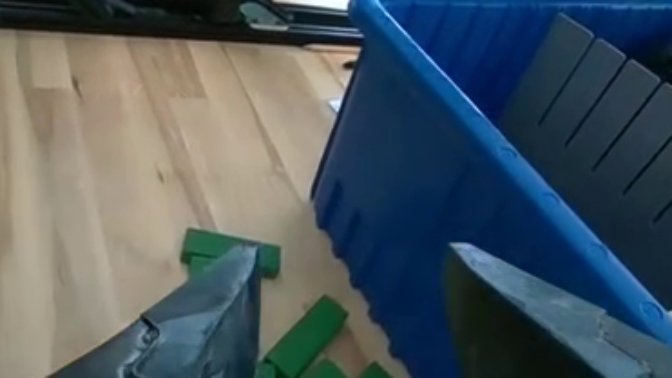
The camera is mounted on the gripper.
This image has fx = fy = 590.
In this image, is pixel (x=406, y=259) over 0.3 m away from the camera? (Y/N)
Y.
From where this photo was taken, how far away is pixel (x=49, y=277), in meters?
0.382 m.
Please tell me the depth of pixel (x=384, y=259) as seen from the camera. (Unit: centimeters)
42.8 cm.
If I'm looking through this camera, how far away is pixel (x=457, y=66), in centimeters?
49.2 cm.
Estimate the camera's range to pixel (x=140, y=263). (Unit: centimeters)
41.6 cm.
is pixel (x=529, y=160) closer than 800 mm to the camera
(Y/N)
Y.
